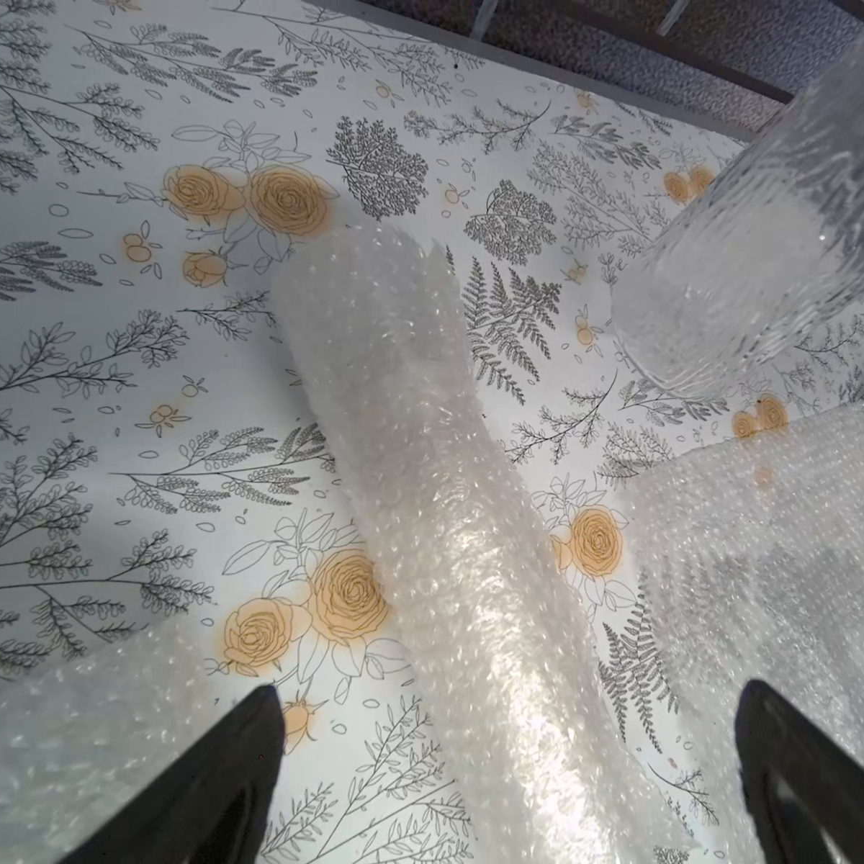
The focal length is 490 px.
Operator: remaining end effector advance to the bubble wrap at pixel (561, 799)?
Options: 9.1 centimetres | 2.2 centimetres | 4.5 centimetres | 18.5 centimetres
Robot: 4.5 centimetres
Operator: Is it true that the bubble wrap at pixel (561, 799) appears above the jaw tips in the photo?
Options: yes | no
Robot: no
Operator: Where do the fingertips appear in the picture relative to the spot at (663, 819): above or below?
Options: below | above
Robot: above
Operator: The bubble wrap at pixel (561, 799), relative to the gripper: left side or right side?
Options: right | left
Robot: right
